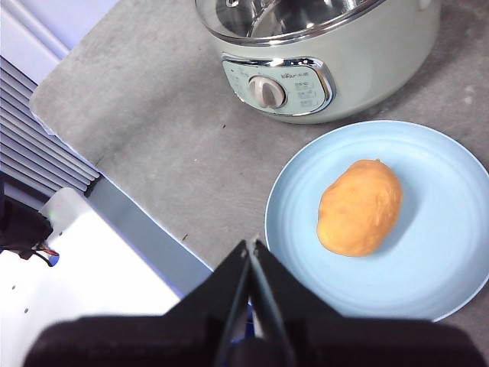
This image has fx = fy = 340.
For this image, determine the depth of the light-blue plate.
I'd estimate 11.5in.
The orange-brown potato length?
Maybe 3.5in.
1in of clearance, enough for the orange-brown potato? Answer yes or no.
no
Straight-line distance, the light-blue plate at x=451, y=252 to the sage-green steamer at x=374, y=69?
About 6.9in apart.
